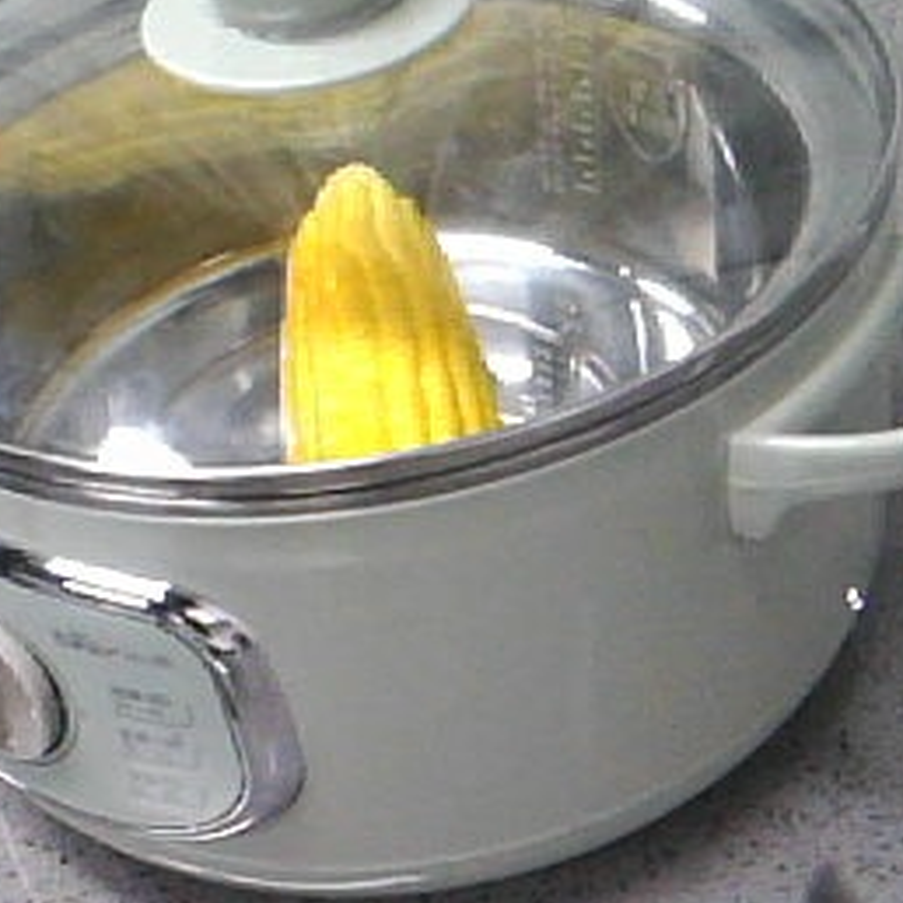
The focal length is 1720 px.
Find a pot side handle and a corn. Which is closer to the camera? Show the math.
Pot side handle: pixel (782, 463), depth ≈ 31.1 cm
Corn: pixel (386, 376), depth ≈ 38.8 cm
Comparison: 31.1 < 38.8
Closer: pot side handle
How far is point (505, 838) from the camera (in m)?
0.36
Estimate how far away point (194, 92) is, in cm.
35.6
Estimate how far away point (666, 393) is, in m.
0.30
